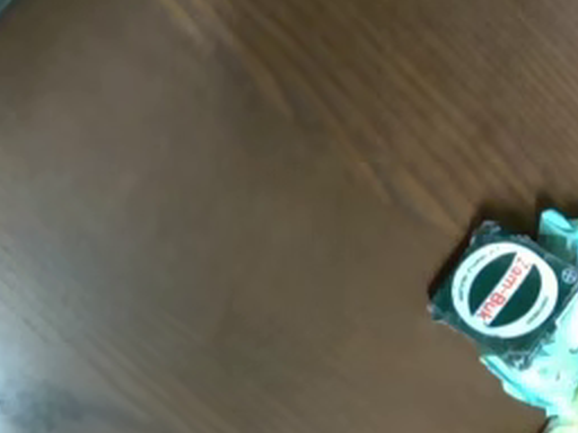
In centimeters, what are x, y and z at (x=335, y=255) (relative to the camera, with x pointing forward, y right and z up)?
(43.0, 2.6, -2.4)

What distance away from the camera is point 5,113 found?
1.265ft

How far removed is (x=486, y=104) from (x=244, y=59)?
0.147 m

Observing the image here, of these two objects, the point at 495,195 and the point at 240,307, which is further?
the point at 495,195

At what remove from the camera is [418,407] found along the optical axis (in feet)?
1.455

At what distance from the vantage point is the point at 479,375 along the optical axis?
1.485 feet

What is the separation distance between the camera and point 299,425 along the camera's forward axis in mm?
426

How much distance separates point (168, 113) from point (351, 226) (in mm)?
123

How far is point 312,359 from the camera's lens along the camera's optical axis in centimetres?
42.7

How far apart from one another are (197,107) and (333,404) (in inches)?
7.46

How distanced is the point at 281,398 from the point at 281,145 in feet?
0.479

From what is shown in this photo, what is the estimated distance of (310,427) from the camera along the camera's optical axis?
0.428m

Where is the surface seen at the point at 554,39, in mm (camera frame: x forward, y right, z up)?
(462, 158, 105)

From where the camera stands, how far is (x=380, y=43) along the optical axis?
43.5cm

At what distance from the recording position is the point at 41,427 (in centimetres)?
39.1

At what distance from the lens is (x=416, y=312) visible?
0.442m

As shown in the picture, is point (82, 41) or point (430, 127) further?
point (430, 127)

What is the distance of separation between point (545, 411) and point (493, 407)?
3.5 cm

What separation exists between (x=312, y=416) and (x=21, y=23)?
10.72 inches

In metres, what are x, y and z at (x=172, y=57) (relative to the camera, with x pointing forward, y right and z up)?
(0.407, -0.064, 0.086)

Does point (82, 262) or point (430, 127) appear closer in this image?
point (82, 262)
